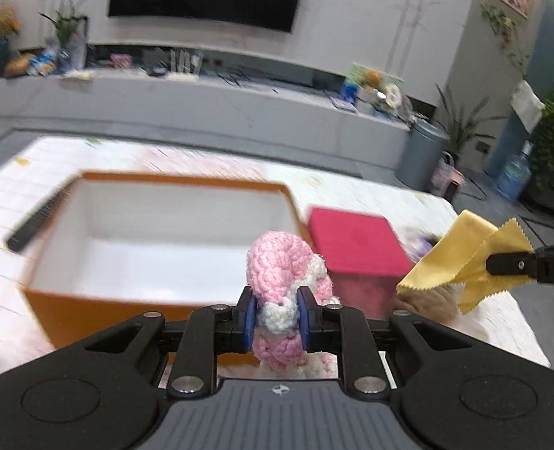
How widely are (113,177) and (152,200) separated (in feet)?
0.22

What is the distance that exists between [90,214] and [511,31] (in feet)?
9.16

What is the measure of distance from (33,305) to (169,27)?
1953mm

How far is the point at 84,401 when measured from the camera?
1.92 inches

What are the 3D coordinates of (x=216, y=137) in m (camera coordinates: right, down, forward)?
(-0.363, -0.519, 1.794)

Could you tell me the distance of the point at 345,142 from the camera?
1878 mm

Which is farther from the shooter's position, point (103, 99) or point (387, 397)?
point (103, 99)

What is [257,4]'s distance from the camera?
4.857 ft

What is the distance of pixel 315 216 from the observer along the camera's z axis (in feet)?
1.34

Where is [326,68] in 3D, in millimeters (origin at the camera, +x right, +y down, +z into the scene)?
(323, -1017, 1828)

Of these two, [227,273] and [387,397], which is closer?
[387,397]

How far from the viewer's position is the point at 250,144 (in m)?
1.81

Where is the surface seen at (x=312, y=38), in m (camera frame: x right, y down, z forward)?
(0.223, -1.167, 1.694)

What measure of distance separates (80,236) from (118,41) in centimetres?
191.8

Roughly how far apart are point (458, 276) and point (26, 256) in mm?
565

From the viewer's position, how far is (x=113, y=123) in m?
1.72

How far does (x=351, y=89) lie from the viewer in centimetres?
188.1

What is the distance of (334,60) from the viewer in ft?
5.88

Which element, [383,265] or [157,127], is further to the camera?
[157,127]

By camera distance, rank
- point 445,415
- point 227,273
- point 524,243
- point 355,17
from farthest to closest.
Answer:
point 355,17
point 227,273
point 524,243
point 445,415

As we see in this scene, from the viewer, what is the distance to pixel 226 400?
5.7 cm

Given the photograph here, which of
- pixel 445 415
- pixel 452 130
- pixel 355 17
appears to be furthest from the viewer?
pixel 452 130

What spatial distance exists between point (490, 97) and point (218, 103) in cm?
204.7
